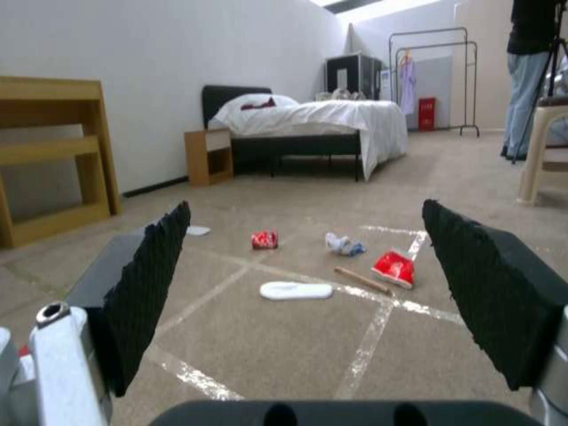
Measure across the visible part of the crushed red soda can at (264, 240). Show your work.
Physical span ≈ 13.4 cm
Endpoints: (251, 240), (277, 240)
Span in pixels = 277 − 251 = 26 px
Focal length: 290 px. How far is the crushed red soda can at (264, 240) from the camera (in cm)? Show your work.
Depth = focal length × physical span ÷ span in pixels = 290 × 13.4 ÷ 26 = 149.5 cm
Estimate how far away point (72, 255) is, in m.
1.622
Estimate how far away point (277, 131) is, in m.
3.040
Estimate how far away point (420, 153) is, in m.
3.720
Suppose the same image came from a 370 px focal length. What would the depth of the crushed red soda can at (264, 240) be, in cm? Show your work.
Depth = focal length × physical span ÷ span in pixels = 370 × 13.4 ÷ 26 = 190.7 cm
